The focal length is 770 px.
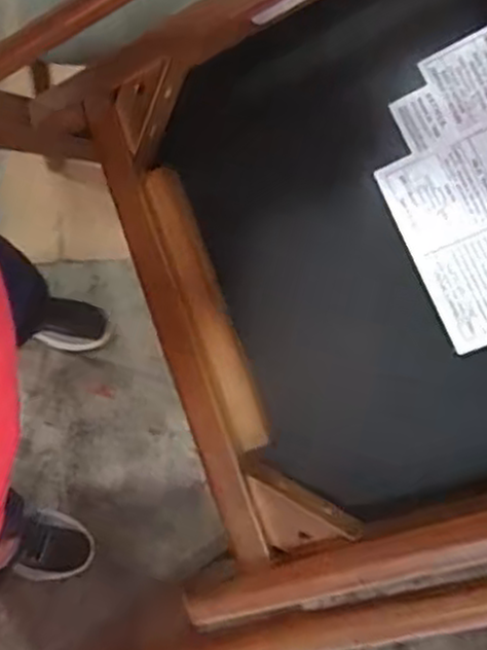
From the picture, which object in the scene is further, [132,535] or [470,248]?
[132,535]

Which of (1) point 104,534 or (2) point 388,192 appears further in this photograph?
(1) point 104,534

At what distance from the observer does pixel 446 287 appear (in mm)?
559

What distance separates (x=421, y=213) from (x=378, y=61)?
0.121 m

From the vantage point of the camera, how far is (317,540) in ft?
1.854

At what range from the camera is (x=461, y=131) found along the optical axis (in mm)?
548

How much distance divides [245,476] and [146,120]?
0.284 metres

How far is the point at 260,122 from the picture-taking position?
1.970 ft

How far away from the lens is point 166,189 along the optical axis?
0.607 m

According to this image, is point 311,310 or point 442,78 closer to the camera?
point 442,78

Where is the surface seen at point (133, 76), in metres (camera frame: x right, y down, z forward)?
(-0.089, -0.203, 0.602)

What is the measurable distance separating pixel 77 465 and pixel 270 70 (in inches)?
37.58

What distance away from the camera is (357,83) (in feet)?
1.904

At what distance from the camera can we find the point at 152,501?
4.638ft

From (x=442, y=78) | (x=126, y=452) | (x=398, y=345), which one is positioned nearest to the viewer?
(x=442, y=78)

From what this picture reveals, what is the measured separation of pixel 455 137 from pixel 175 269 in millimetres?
226

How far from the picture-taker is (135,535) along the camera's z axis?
1.438 metres

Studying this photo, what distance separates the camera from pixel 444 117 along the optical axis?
0.550 metres

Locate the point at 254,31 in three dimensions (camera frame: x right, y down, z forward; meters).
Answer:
(0.010, -0.230, 0.582)

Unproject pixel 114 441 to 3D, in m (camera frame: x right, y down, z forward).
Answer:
(-0.231, 0.202, 1.388)

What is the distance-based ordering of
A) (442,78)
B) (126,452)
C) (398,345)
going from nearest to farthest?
(442,78) → (398,345) → (126,452)

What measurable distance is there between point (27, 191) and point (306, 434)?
1023mm

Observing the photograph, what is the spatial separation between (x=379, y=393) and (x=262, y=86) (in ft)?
0.849
